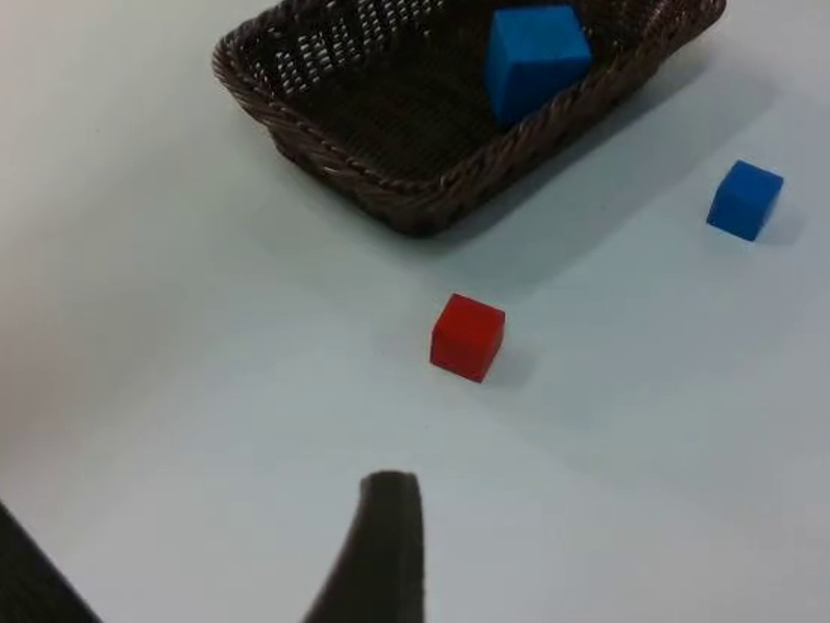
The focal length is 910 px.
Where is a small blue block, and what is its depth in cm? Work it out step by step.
Pixel: (743, 199)
Edge pixels: (731, 233), (758, 167)
Span in pixels = √((758 - 731)² + (233 - 167)²) = 71 px
Physical span ≈ 4.0 cm
Depth = focal length · physical span / span in pixels = 910 · 4.0 / 71 = 51.3 cm
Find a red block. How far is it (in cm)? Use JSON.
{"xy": [468, 337], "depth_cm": 45.6}
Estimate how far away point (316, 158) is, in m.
0.509
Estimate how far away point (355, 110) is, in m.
0.602
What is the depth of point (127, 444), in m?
0.453
